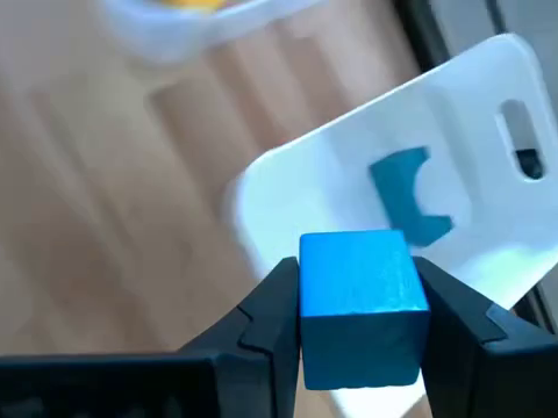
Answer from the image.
Q: Please compare the surface at (390, 66) and the blue block at (362, 304) and say which is nearer to the camera.
A: The blue block at (362, 304) sits closer.
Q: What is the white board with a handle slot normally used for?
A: Cutting food on
Q: Check whether the distance from the camera to the surface at (324, 224) exceeds 0.5 m. (Y/N)
A: N
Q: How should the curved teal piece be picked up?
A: Grip it gently by opposite edges and lift it straight up off the white board.
Q: Which is nearer to us in this shot, the surface at (381, 290) or the surface at (94, 272)?
A: The surface at (381, 290) is in front.
Q: depth from camera for the surface at (537, 243)
A: It's roughly 0.236 m from the lens.
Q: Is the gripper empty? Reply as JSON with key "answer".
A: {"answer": "no"}
